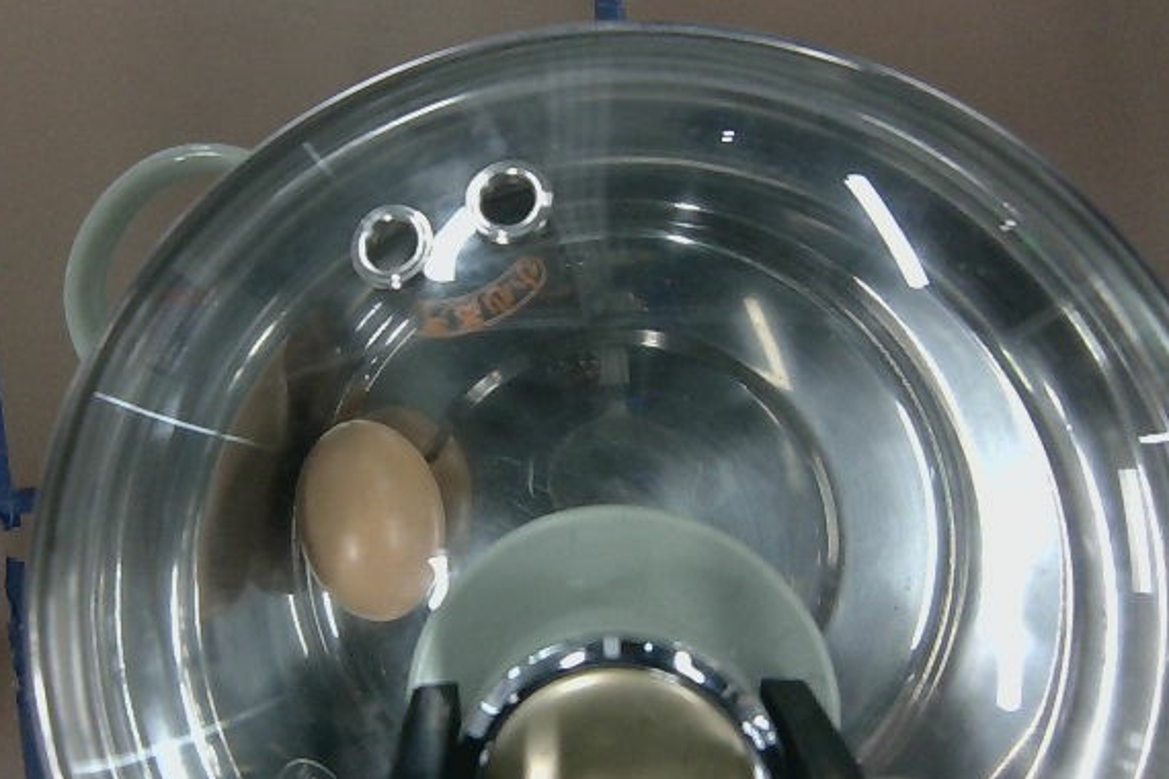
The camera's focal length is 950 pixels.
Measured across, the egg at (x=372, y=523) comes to 0.042 meters.
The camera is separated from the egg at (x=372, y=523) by 0.262 meters.
